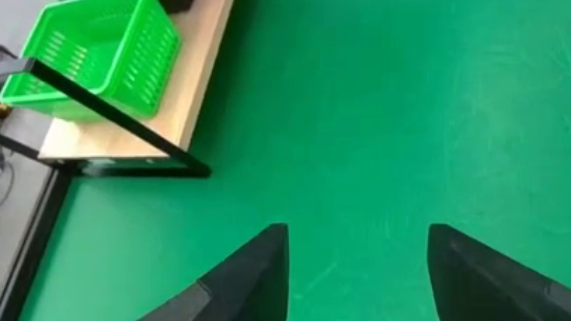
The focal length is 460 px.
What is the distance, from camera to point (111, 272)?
1.440 feet

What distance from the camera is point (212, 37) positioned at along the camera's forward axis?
43.4 cm

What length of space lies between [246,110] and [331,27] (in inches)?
4.41

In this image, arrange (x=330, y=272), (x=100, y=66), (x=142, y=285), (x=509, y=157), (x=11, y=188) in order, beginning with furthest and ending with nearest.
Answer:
(x=11, y=188)
(x=100, y=66)
(x=142, y=285)
(x=330, y=272)
(x=509, y=157)

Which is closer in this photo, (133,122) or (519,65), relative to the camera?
(519,65)

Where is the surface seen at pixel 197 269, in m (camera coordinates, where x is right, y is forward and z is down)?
(-0.074, 0.389, 0.093)

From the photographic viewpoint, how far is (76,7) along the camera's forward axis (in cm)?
45.1

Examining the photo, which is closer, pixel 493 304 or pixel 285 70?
pixel 493 304

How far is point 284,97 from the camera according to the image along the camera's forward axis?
0.420 meters

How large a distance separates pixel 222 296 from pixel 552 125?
29.2cm

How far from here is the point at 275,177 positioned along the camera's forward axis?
388 mm

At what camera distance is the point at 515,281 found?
0.071 m

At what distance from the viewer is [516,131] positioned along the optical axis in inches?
11.82

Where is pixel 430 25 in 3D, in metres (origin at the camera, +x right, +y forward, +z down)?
(0.120, 0.371, -0.112)

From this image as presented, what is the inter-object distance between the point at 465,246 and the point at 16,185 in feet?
8.199

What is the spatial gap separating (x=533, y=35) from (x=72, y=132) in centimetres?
43.6

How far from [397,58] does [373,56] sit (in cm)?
2.2

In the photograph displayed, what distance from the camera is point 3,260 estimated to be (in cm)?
203.1

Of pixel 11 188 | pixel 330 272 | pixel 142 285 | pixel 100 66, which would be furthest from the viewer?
pixel 11 188

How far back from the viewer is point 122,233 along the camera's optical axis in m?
0.454

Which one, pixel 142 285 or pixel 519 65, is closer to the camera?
pixel 519 65

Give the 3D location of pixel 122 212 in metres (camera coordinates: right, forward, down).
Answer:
(-0.162, 0.466, 0.052)

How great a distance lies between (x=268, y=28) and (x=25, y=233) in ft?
1.111
